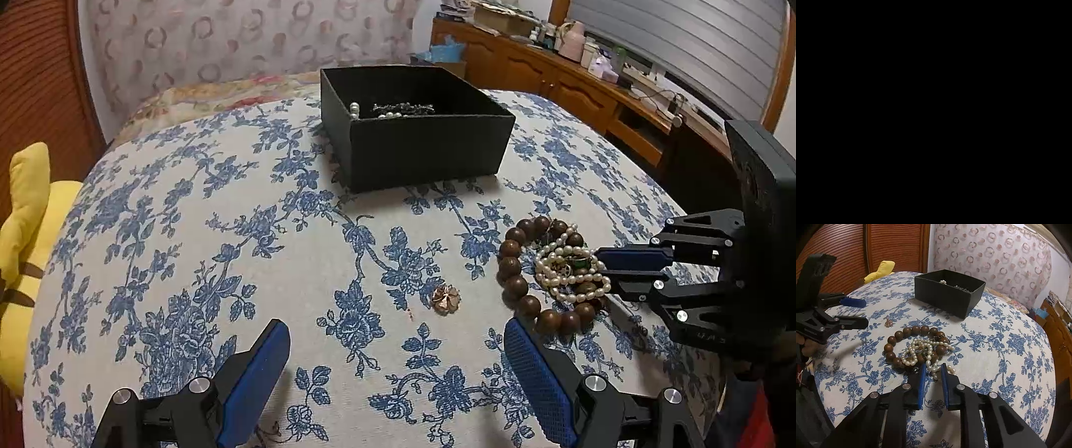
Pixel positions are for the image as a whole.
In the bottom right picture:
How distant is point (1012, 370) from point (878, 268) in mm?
774

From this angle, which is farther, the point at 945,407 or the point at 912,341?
the point at 912,341

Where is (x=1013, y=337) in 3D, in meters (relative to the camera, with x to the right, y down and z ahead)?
(0.169, -0.007, 0.178)

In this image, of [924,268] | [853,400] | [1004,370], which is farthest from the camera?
[924,268]

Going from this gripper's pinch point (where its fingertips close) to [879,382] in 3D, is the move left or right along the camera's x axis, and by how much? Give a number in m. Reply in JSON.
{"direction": "left", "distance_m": 0.068}

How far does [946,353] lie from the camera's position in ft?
0.44

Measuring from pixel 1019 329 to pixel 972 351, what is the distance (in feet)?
0.55

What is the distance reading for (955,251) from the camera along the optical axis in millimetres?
1473

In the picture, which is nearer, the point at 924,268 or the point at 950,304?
the point at 950,304

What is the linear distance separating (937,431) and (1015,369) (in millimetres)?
146

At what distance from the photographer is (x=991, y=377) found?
125 millimetres

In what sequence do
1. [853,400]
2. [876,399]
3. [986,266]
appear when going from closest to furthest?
[876,399] < [853,400] < [986,266]

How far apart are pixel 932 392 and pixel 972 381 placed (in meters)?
0.05

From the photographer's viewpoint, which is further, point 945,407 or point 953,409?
point 945,407

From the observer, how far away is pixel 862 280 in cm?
44.3

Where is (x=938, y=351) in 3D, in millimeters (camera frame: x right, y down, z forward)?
(6, 14, 133)

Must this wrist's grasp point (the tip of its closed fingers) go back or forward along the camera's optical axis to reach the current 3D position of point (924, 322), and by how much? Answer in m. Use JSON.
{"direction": "forward", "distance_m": 0.057}

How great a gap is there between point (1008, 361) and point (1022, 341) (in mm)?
83

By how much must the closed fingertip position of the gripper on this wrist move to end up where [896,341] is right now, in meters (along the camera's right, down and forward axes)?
(-0.057, -0.035, 0.026)

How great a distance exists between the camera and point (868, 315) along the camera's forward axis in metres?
0.19

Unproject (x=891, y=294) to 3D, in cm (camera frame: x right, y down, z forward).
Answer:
(-11.4, -12.3, 25.4)

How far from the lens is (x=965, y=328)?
0.18 meters

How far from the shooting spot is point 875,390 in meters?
0.10

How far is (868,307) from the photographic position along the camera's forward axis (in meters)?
0.21

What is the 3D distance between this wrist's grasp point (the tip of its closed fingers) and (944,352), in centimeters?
2.5

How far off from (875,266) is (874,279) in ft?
1.04

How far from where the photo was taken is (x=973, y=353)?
0.15 m
